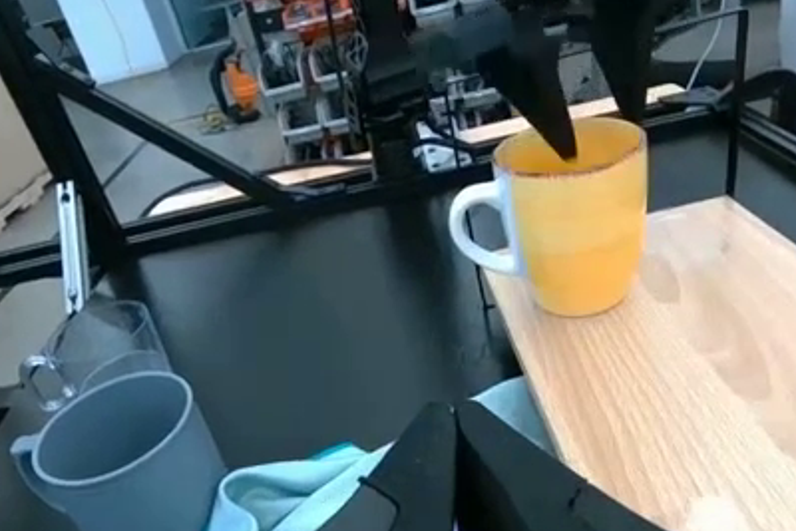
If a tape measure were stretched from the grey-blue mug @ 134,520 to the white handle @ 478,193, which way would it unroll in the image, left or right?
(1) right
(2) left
(1) right
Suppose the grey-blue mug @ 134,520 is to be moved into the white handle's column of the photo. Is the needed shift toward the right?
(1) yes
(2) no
(1) yes
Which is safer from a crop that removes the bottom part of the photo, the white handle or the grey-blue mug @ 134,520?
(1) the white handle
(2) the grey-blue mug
(1) the white handle
